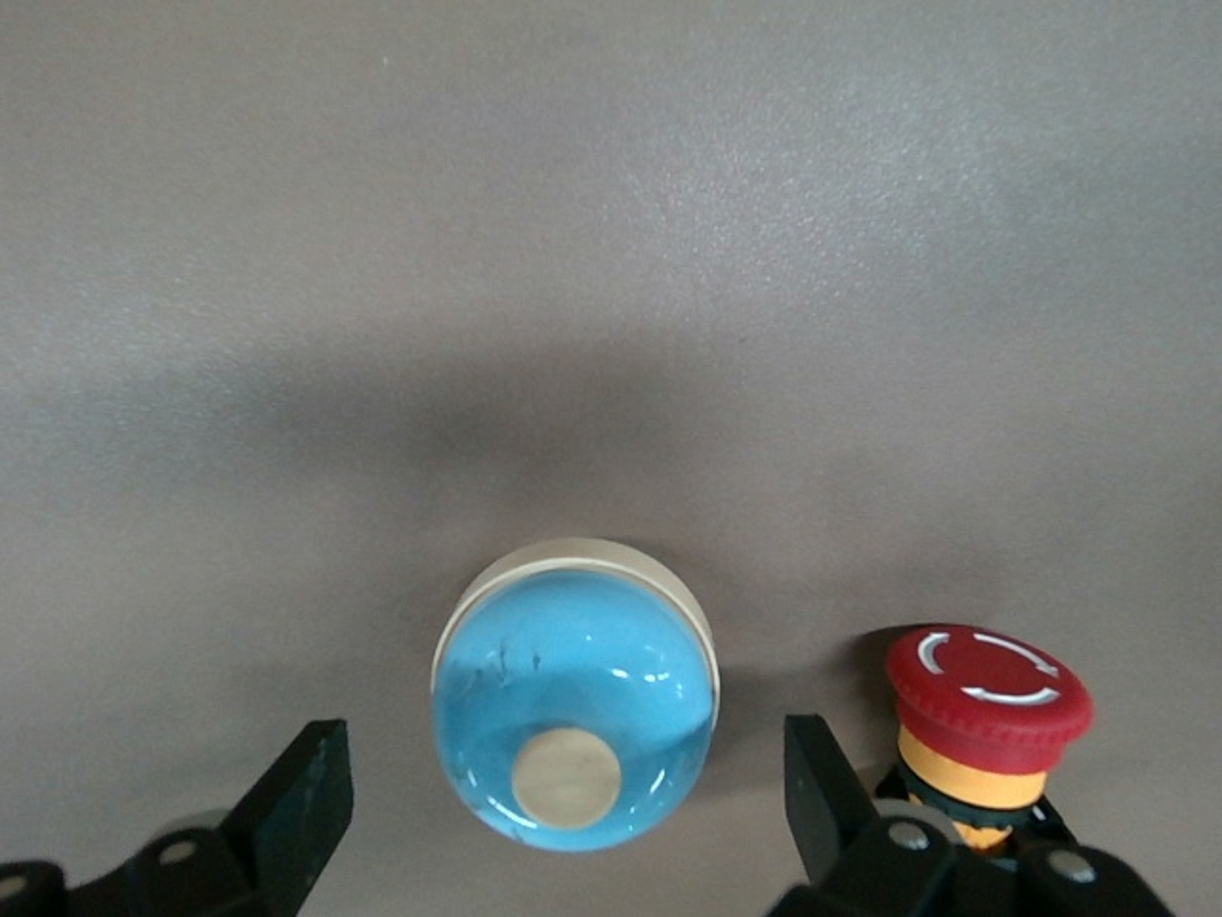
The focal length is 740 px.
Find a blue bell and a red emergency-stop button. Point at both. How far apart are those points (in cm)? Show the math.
Blue bell: pixel (577, 692), depth ≈ 13.8 cm
Red emergency-stop button: pixel (986, 717), depth ≈ 13.9 cm
Offset in the image plane ≈ 7.7 cm
Depth offset = 13.9 - 13.8 = 0.1 cm
Total distance = √(offset in the image plane² + depth offset²) = √(7.7² + 0.1²) = 7.7 cm
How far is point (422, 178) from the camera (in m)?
0.15
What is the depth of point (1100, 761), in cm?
17.8
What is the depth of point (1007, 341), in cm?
15.8
